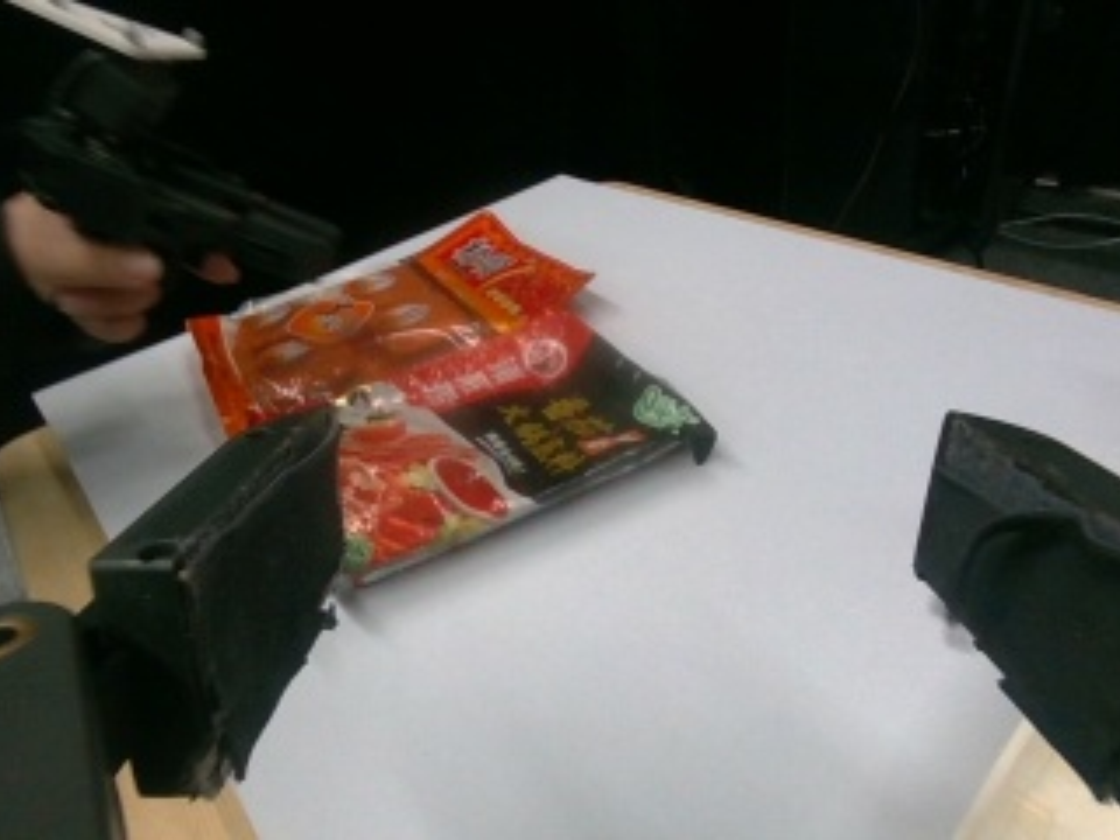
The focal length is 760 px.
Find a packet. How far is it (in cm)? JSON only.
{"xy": [292, 351], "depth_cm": 49.1}
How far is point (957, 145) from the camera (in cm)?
165.7
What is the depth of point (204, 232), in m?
0.349
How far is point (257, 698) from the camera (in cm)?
7.4
